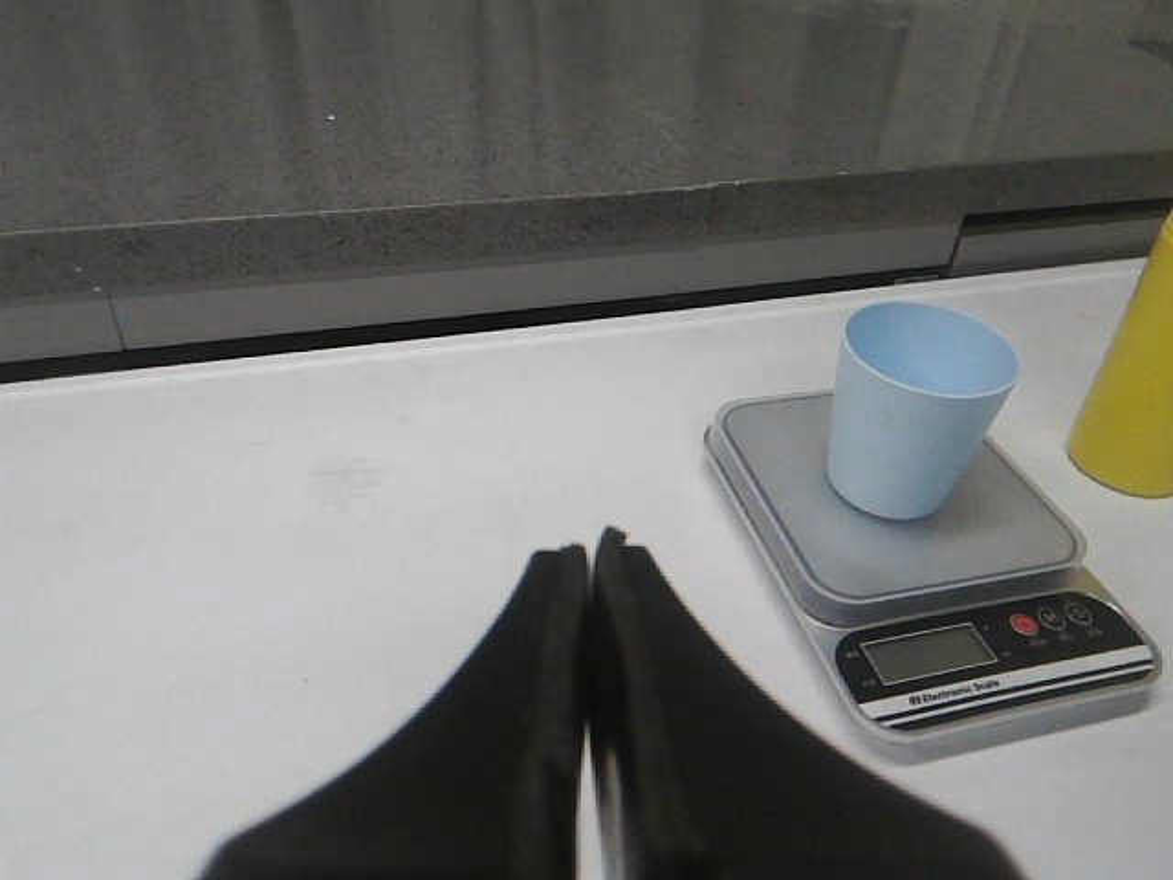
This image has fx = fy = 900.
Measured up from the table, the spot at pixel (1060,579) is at 2.5cm.
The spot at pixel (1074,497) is 0.0cm above the table.
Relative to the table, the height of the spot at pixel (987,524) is 3.4cm.
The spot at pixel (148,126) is 9.6cm above the table.
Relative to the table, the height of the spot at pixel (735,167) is 9.6cm.
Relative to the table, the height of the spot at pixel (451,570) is 0.0cm.
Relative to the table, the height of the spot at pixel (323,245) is 7.6cm.
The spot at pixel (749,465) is 3.4cm above the table.
